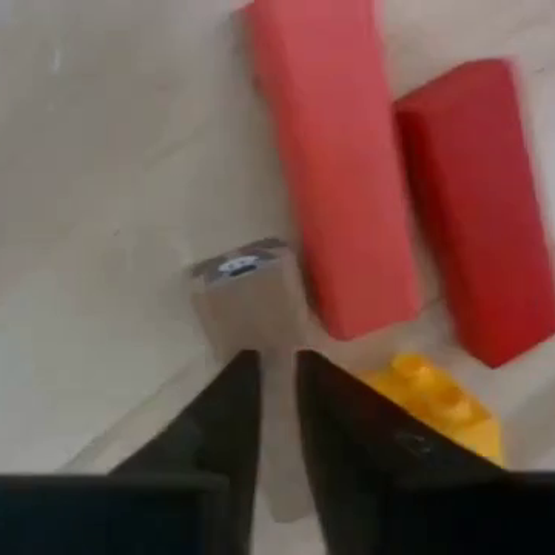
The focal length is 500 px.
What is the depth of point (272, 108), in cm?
9.9
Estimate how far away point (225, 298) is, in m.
0.108
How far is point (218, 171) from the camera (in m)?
0.110
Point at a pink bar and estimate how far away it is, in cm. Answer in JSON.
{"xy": [330, 170], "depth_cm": 10.0}
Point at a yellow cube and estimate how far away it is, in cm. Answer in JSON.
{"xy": [432, 409], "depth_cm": 11.8}
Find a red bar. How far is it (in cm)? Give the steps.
Pixel: (477, 208)
Edge pixels: (449, 70), (508, 359)
Size in the image = sqrt((508 - 449)**2 + (359 - 70)**2) = 295 px
Actual size ~ 7.5 cm
Depth = focal length * actual size / size in the image = 500 * 7.5 / 295 = 12.7 cm
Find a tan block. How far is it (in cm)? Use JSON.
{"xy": [242, 293], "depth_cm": 10.9}
